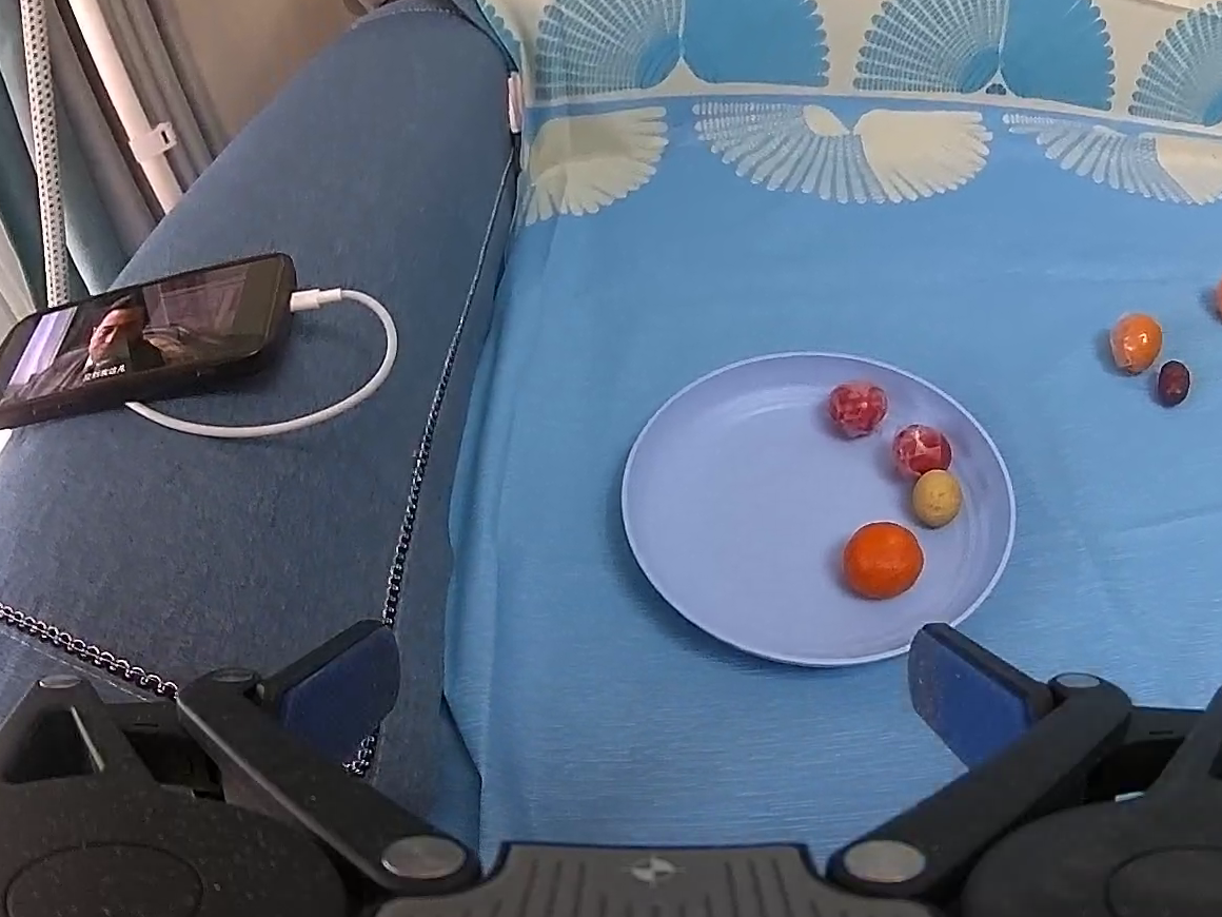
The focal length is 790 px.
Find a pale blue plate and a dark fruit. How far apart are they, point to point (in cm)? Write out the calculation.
Pale blue plate: at (748, 493), depth ≈ 41.0 cm
Dark fruit: at (1176, 379), depth ≈ 42.0 cm
Offset across the image ≈ 29.0 cm
Depth offset = 42.0 − 41.0 = 1.0 cm
Total distance = √(offset across the image² + depth offset²) = √(29.0² + 1.0²) = 29.0 cm
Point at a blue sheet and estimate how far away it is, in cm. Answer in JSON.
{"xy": [1210, 542], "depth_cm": 35.5}
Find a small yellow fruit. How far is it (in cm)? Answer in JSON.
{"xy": [935, 499], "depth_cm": 37.9}
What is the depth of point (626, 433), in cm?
45.2
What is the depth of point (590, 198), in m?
0.64
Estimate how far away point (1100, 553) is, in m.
0.36
